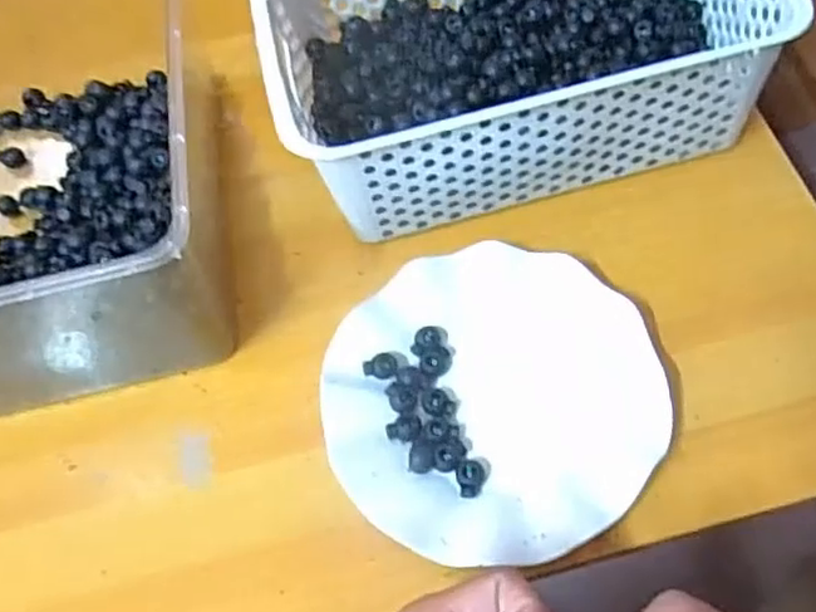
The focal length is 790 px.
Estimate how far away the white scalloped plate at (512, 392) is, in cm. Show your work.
Opposite edges: (319, 403), (675, 403)
Physical size: about 19.9 cm
Size in pixels = 675 - 319 = 356 px
Depth = focal length * physical size / size in pixels = 790 * 19.9 / 356 = 44.2 cm
